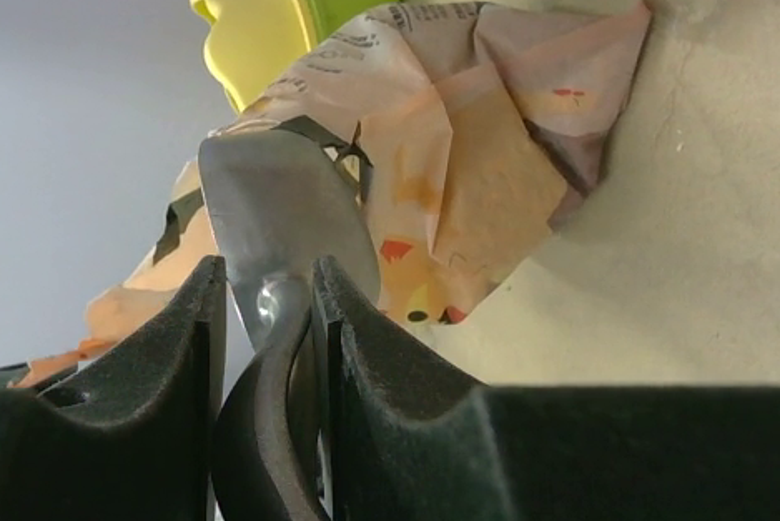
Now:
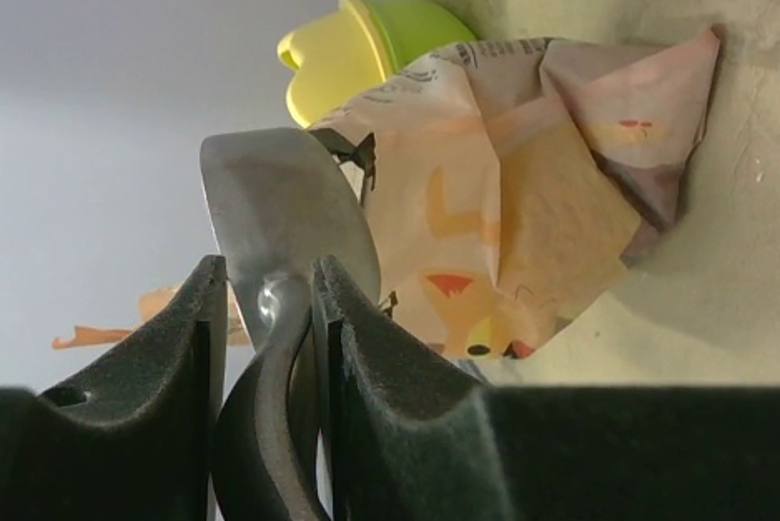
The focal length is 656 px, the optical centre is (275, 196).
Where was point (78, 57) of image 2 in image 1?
out of view
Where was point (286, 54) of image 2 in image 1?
[201, 4]
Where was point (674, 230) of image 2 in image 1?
[595, 194]
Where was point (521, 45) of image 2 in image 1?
[454, 9]
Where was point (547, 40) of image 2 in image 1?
[479, 5]
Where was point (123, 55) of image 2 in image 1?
[20, 0]
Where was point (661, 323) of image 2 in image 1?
[575, 281]
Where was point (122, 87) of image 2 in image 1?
[20, 35]
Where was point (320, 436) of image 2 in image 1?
moved
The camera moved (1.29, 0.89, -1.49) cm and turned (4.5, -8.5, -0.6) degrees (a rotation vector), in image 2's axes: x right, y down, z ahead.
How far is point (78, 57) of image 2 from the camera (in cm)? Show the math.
Match in image 1: out of view, so can't triangulate
Depth by eye ≈ 91.2 cm
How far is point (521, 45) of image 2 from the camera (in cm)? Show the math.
Match in image 1: (454, 9)
Lens distortion: small
Without the rotation = (454, 9) rotated by (-4.5, 8.5, 0.6) degrees = (561, 58)
Disparity in x = 561 - 521 = 40 px
Pixels from centre = 561 - 275 = 286 px
Depth = (focal length · move right - pixels from centre · move ahead) / disparity = (656 · 1.29 - 286 · (-1.49)) / 40 = (846.24 - (-426.14)) / 40 = 1272.38 / 40 = 31.8 cm
